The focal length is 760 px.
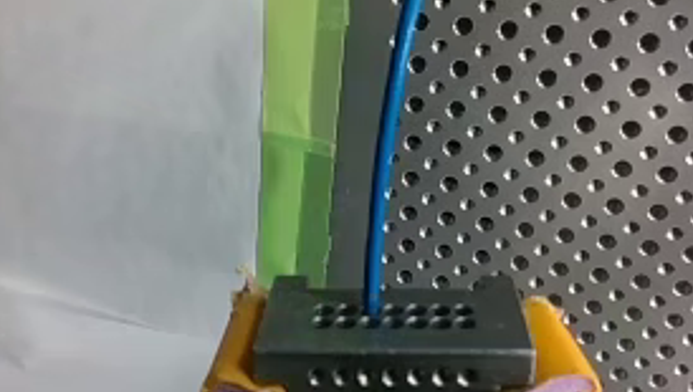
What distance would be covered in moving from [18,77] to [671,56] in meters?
0.340

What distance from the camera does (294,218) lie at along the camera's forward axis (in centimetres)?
41.8

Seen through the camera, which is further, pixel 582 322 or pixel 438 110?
pixel 582 322

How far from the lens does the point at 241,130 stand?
0.403 m

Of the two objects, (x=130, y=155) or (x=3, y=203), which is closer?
(x=130, y=155)

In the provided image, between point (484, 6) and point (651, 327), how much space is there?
0.188 m

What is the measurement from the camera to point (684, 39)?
0.321 m

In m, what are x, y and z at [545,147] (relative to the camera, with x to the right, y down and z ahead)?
(0.095, -0.023, 0.360)

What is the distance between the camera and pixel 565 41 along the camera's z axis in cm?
33.5

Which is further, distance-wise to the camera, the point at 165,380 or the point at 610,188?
the point at 165,380

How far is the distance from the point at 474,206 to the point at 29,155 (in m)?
0.267

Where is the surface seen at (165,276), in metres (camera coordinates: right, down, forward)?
(-0.111, 0.050, 0.472)

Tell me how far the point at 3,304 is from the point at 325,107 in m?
0.306

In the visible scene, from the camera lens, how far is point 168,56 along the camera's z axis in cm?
39.7

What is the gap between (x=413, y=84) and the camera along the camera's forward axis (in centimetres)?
36.3

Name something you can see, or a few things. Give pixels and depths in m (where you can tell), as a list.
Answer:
- connector (395, 327)
- green tape (304, 3): 0.360 m
- blue cable (388, 117)

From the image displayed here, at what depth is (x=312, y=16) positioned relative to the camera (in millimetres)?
362

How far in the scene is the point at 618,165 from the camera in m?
0.358
